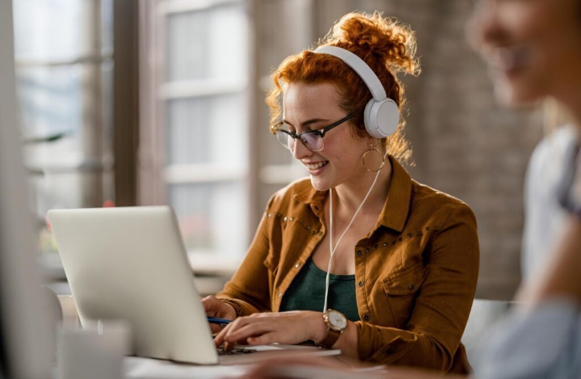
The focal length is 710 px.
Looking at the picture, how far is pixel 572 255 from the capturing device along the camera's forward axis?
2.39 feet

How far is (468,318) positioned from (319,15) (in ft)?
8.47

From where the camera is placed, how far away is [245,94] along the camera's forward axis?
402cm

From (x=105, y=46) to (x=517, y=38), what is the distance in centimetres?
323

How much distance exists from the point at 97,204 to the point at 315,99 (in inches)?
91.9

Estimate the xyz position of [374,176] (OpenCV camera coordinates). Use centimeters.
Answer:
(21, -3, 176)

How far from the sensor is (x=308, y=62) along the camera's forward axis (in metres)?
1.74

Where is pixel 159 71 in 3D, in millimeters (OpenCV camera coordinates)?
(-764, -684, 4152)

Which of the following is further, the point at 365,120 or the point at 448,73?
the point at 448,73

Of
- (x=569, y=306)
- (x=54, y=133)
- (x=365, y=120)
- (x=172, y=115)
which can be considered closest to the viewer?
(x=569, y=306)

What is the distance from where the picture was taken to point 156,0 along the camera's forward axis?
4.18 m

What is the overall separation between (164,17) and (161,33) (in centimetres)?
10

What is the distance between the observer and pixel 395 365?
1.41 metres

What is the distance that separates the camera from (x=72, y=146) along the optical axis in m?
3.71

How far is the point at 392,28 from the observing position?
1835mm

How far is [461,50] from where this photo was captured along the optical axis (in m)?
4.49

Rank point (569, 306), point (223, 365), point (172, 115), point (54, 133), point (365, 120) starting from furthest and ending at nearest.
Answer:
point (172, 115) > point (54, 133) > point (365, 120) > point (223, 365) > point (569, 306)

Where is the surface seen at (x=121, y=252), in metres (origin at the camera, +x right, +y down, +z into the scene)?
(-0.28, 0.10, 1.17)

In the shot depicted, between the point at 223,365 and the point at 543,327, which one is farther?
the point at 223,365

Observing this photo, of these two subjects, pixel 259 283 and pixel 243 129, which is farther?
pixel 243 129

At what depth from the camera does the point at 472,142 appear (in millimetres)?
4445

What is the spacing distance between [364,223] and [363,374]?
33.8 inches

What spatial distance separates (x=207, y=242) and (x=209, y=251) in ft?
0.18
